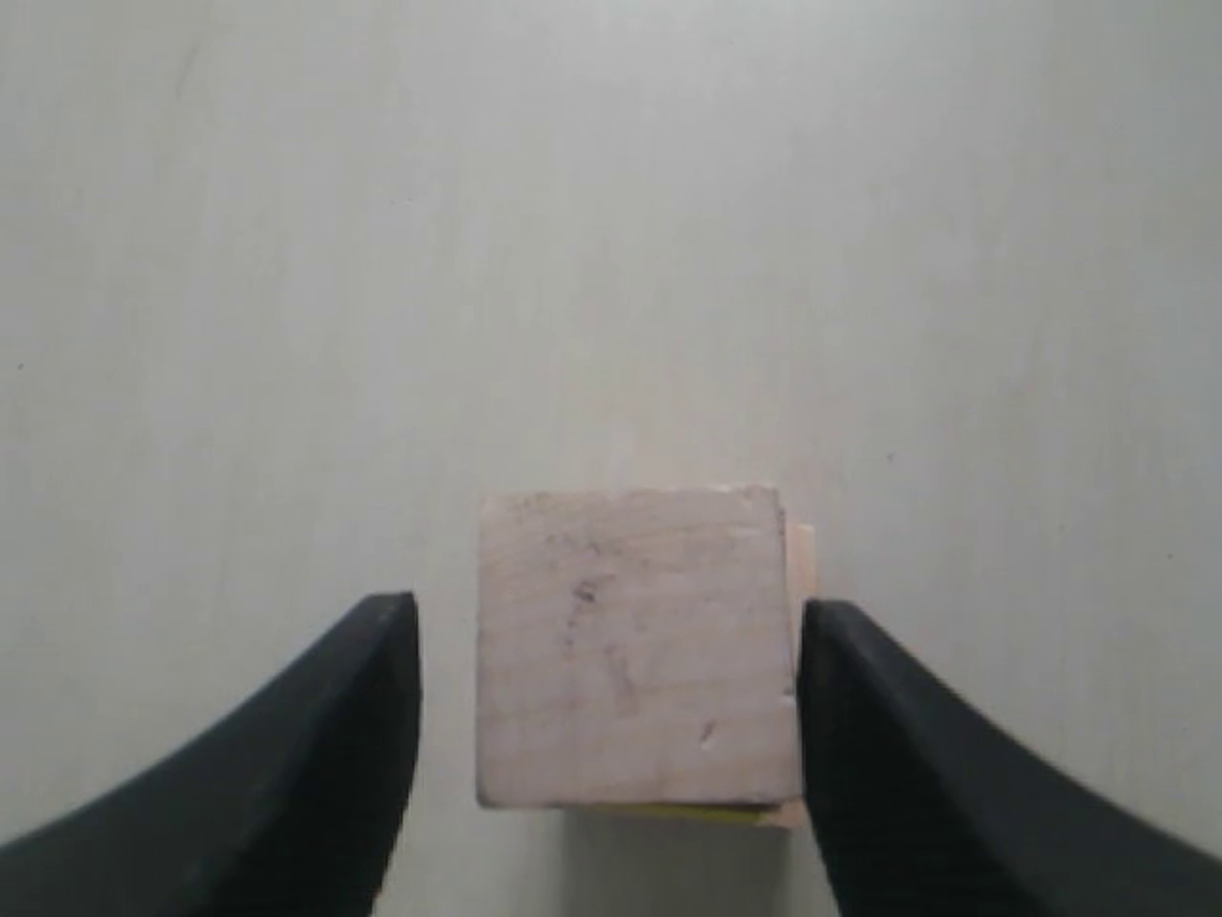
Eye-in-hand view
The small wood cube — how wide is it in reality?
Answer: 40 mm
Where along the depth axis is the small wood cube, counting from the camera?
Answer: 119 mm
